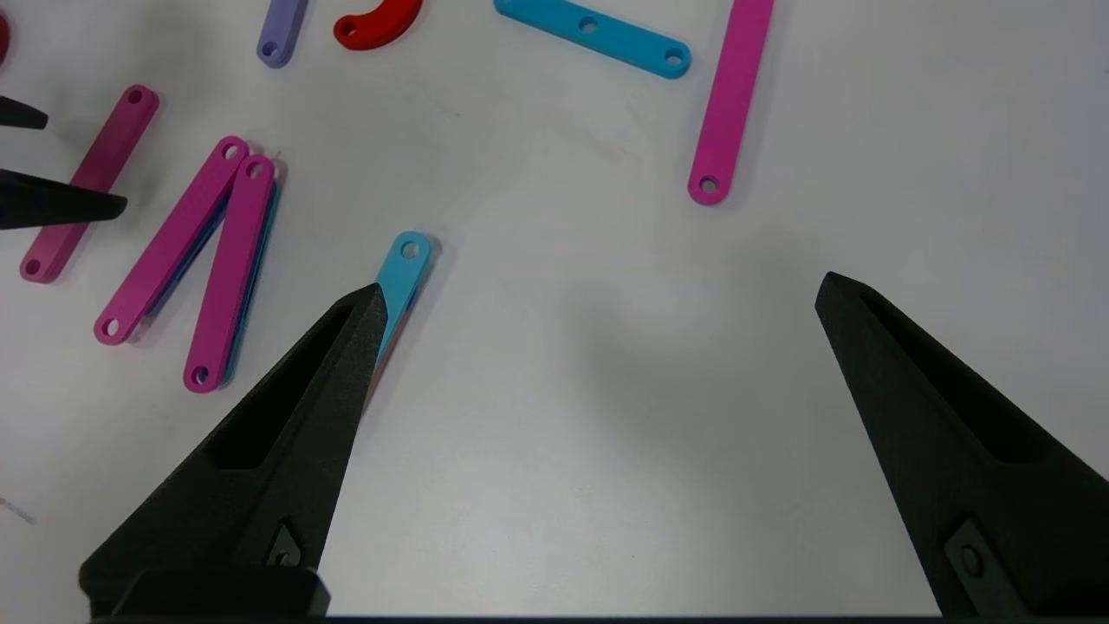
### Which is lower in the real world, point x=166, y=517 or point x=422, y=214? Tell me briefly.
It's point x=422, y=214.

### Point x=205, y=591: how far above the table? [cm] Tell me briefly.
Its height is 20.9 cm.

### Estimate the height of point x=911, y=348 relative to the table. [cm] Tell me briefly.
Its height is 16.9 cm.

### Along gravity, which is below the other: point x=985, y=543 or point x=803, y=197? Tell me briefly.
Point x=803, y=197 is lower.

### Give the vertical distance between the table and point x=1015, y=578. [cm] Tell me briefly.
It's 19.2 cm up.

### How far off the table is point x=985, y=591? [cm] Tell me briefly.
It's 18.5 cm up.

